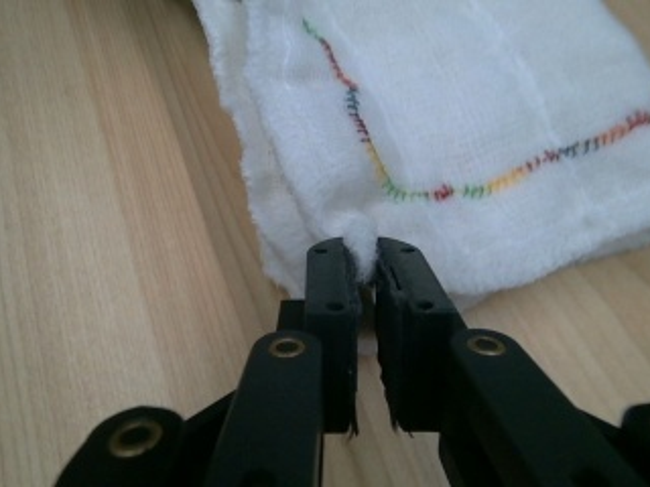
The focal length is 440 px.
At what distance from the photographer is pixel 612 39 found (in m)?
0.143

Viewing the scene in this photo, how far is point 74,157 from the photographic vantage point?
138 millimetres

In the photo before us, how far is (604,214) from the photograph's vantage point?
13.1 centimetres

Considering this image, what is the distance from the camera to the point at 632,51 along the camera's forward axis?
0.469ft

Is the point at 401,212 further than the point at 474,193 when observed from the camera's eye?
No

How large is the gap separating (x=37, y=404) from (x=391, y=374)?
9.0 cm

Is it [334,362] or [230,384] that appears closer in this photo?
[334,362]

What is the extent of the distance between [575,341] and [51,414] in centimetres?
14.7

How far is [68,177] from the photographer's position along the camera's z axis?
0.443 ft

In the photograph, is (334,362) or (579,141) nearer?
(334,362)

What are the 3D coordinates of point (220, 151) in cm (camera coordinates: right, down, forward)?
(-3.4, -3.1, 14.6)

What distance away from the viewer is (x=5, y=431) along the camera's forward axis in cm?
10.6

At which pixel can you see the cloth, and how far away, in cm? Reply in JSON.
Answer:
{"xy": [504, 102], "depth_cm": 13.5}

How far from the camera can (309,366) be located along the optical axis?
0.064 m

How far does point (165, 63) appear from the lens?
158 mm

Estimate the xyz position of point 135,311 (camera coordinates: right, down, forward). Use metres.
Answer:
(-0.052, 0.019, 0.121)

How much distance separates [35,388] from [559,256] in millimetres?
146

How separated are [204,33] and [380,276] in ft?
0.421
